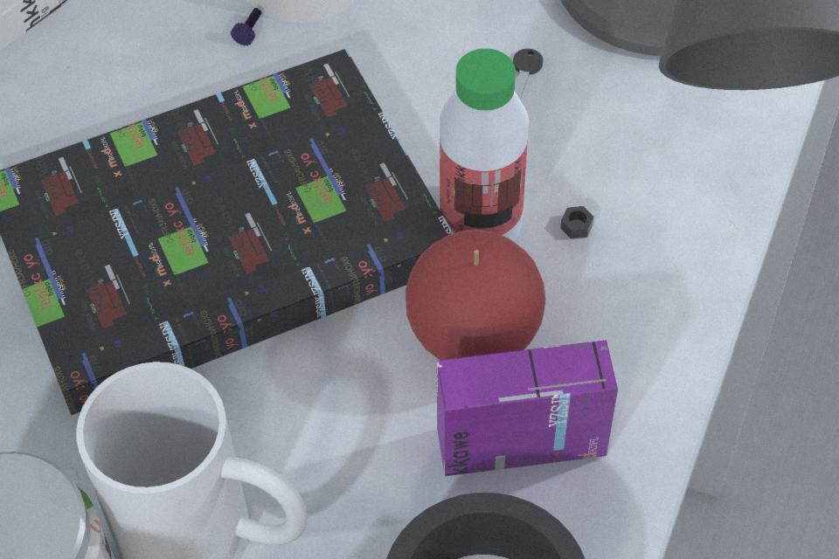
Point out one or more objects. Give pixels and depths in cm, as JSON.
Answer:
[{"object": "key", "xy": [526, 67], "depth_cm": 100.3}, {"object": "bolt", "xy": [246, 29], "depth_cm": 100.9}]

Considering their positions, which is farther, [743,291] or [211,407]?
[743,291]

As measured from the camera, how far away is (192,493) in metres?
0.744

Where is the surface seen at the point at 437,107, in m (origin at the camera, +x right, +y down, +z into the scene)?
(0.011, -0.102, 0.991)

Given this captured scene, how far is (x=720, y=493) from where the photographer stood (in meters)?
1.815

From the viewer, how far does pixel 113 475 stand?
0.809m

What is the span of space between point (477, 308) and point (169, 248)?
182 mm

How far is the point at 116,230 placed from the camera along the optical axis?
3.006ft

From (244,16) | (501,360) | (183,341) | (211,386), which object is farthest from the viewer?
(244,16)

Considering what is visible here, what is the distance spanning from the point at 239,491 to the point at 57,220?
212 millimetres

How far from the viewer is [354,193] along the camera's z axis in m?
0.928

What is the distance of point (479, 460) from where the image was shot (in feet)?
2.773

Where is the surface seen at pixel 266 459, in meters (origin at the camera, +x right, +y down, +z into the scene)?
(-0.079, 0.093, 0.862)

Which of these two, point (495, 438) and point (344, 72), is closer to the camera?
point (495, 438)

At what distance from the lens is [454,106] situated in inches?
33.59

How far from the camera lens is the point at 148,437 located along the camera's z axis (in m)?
0.815

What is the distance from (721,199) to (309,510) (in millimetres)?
298

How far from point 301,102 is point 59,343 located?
7.96 inches
